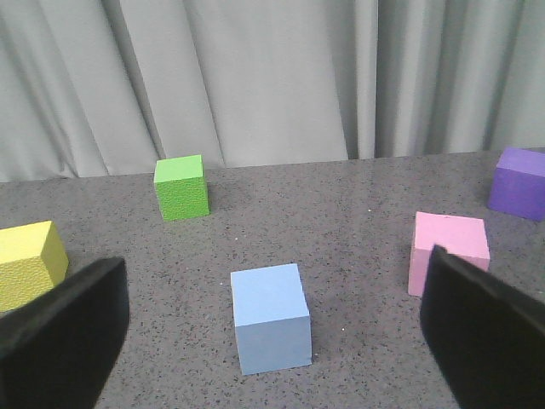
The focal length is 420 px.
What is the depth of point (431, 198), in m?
0.55
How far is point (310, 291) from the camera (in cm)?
42.4
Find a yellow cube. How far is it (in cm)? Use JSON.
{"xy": [32, 255], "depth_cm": 40.9}
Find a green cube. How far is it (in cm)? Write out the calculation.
Location: (180, 182)
Edges: (176, 157), (185, 217)
Size in the image = sqrt((185 - 176)**2 + (217 - 157)**2) = 61 px
Actual size ~ 8.1 cm
Distance from the camera = focal length * actual size / size in the image = 420 * 8.1 / 61 = 55.8 cm
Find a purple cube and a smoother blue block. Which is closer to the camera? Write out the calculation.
Purple cube: at (517, 195), depth ~ 49.3 cm
Smoother blue block: at (269, 304), depth ~ 33.4 cm
Comparison: 33.4 < 49.3
Closer to the camera: smoother blue block
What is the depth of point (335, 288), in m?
0.42
